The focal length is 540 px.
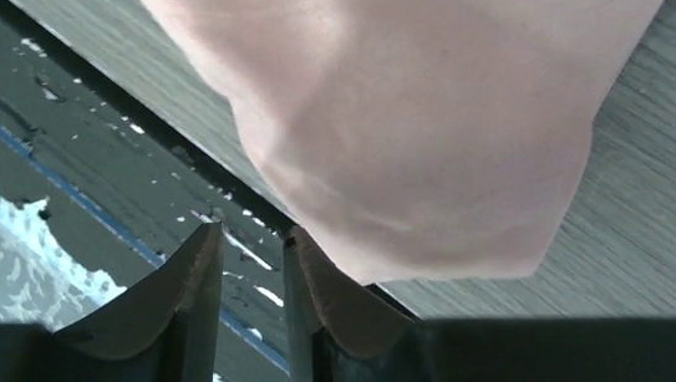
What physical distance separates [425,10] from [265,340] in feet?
0.515

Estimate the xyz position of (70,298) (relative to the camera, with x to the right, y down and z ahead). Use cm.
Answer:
(-15.1, 6.1, 28.7)

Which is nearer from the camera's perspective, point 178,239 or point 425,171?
point 425,171

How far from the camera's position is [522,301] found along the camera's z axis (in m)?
0.177

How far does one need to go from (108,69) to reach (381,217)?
116 mm

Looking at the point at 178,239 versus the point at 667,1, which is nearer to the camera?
the point at 667,1

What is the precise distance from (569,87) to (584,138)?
0.014 m

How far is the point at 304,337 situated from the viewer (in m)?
0.083

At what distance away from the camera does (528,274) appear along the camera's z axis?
16.5 cm

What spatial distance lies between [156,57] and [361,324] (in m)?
0.139

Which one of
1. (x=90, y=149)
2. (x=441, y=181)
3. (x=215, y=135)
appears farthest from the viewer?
(x=90, y=149)

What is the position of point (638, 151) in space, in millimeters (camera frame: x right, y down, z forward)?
(72, -10, 142)

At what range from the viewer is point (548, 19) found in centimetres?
13.3

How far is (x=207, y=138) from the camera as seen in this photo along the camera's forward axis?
7.59 inches

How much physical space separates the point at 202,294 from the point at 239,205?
106mm

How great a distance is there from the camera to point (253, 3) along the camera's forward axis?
0.157 metres

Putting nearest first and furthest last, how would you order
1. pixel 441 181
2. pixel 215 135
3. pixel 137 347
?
1. pixel 137 347
2. pixel 441 181
3. pixel 215 135

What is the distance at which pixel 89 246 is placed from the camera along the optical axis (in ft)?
0.830

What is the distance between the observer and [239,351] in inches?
9.72

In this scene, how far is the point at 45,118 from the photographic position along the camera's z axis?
22.3 cm

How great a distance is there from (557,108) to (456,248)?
49 millimetres

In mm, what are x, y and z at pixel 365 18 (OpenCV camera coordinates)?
(7, -47, 147)

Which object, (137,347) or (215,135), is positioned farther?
(215,135)
